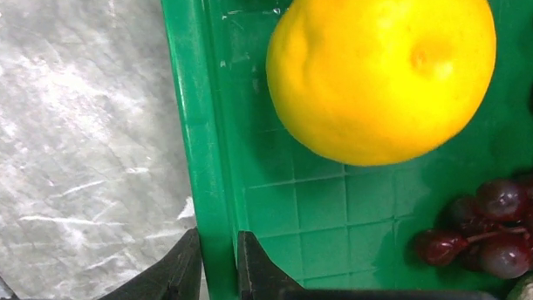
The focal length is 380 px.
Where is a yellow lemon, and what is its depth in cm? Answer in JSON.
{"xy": [383, 66], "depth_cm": 10.8}
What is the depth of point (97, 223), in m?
0.199
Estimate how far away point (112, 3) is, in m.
0.171
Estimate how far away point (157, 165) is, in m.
0.192
